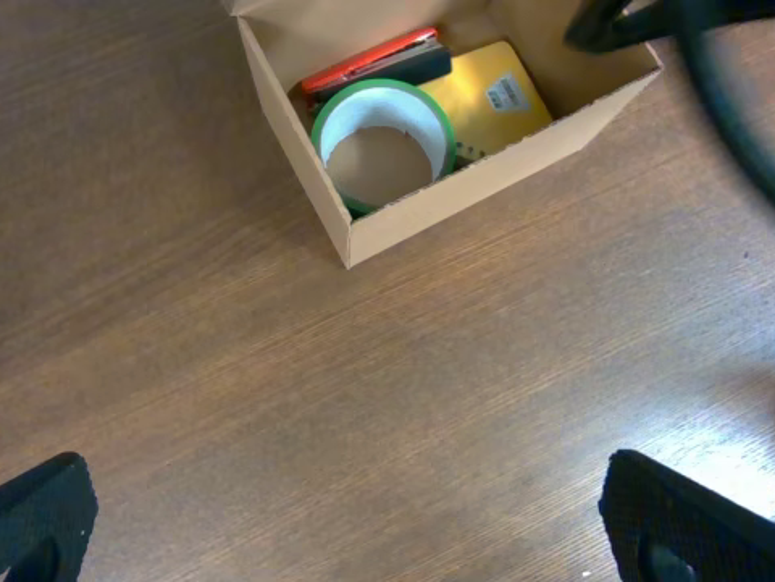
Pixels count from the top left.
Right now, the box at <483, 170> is 22.1 cm from the gripper tips.
